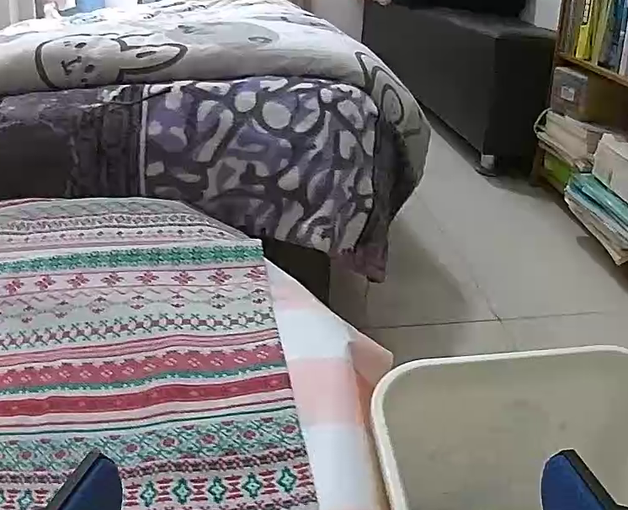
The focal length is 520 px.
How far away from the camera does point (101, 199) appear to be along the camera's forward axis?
52.6cm

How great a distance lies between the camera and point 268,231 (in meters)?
0.591

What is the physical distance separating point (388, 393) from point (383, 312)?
0.510m

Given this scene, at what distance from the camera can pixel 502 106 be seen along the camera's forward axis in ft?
3.924

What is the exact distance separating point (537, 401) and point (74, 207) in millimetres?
474

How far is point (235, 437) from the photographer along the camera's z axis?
0.879 ft

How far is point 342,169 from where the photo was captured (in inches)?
22.27

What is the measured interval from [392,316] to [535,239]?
44.1 centimetres

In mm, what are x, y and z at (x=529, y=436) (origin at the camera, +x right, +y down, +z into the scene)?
(165, 136, 356)

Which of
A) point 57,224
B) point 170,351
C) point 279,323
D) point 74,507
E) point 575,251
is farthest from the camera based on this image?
point 575,251

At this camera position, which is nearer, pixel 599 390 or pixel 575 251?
pixel 599 390

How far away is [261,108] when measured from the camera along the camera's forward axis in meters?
0.574

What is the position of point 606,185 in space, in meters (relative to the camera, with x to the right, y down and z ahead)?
(0.582, -0.154, 0.920)

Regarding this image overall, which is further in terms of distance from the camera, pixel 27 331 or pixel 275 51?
pixel 275 51

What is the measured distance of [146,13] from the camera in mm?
1239

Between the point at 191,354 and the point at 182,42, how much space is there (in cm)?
47.5

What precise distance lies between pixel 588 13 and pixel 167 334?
1.140 metres

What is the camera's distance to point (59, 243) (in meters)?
0.439

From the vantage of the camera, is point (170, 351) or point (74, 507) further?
point (170, 351)

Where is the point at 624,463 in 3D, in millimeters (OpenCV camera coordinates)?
(244, 158, 331)

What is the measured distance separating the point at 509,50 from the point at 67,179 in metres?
1.017

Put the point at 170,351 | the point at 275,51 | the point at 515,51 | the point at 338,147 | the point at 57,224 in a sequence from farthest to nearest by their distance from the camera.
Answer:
the point at 515,51
the point at 275,51
the point at 338,147
the point at 57,224
the point at 170,351

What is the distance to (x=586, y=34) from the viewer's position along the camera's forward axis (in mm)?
1002
